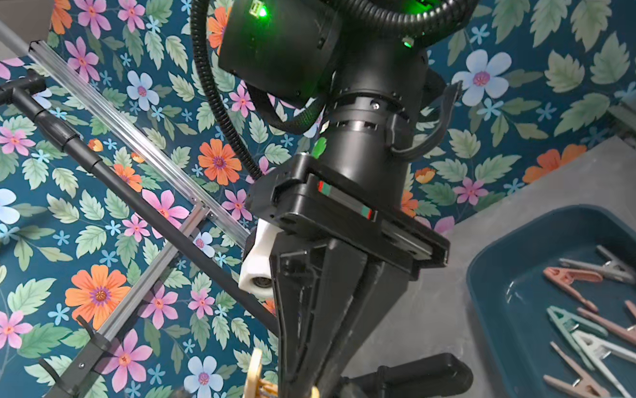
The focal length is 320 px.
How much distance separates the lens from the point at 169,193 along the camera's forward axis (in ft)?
2.525

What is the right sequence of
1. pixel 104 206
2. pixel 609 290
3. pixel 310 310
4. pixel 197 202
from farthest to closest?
pixel 197 202 > pixel 104 206 > pixel 609 290 > pixel 310 310

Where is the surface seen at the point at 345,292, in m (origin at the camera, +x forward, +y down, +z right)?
(0.146, 0.040, 0.011)

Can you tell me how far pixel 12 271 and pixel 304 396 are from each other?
1.926 feet

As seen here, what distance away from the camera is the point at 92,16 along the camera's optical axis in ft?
2.111

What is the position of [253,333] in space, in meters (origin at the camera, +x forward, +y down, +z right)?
(0.761, 0.308, -0.162)

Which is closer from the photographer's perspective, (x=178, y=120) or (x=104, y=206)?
(x=104, y=206)

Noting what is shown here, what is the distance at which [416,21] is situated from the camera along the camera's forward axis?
0.173 meters

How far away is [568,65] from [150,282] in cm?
78.9

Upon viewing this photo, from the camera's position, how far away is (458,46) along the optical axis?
22.88 inches

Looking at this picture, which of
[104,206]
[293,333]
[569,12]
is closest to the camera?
[293,333]

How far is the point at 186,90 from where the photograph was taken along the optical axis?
687mm

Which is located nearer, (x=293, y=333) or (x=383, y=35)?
(x=293, y=333)

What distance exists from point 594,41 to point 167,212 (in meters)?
0.821

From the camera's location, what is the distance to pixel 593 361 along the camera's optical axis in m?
0.379

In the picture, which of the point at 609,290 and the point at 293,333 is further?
the point at 609,290

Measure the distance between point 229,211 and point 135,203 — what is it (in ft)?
1.400

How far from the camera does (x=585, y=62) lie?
564 mm

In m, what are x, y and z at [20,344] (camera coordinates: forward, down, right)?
(0.421, 0.208, -0.454)

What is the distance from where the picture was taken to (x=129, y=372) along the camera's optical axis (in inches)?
20.40

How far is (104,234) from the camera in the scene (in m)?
0.597

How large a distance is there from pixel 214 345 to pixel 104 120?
56.8 centimetres

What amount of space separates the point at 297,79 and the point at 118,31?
673mm
